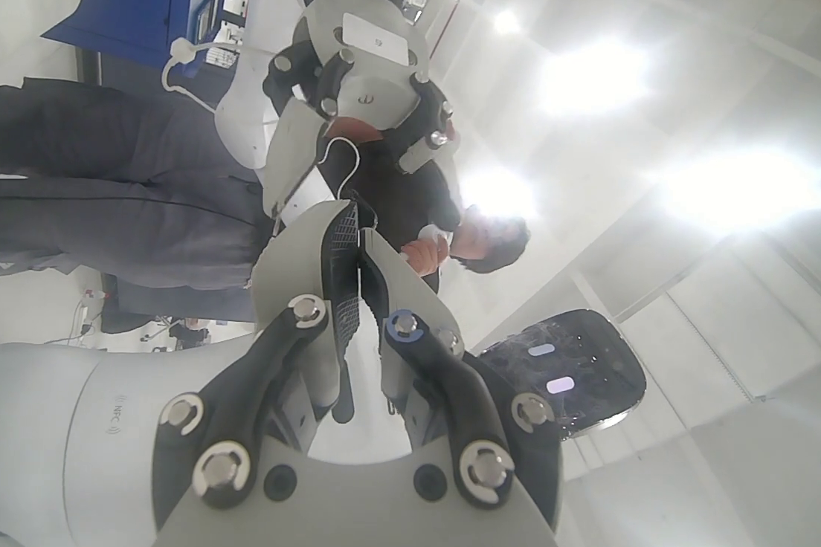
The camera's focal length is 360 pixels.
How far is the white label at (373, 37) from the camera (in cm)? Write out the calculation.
Actual size ≈ 3.8 cm
Edge pixels: (343, 26), (408, 51)
Size in the image = √((408 − 343)² + (51 − 26)²) = 70 px
Depth = focal length × actual size ÷ size in the image = 360 × 3.8 ÷ 70 = 19.5 cm
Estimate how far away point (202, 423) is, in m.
0.070
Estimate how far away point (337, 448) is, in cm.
34.3
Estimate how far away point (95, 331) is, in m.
2.900
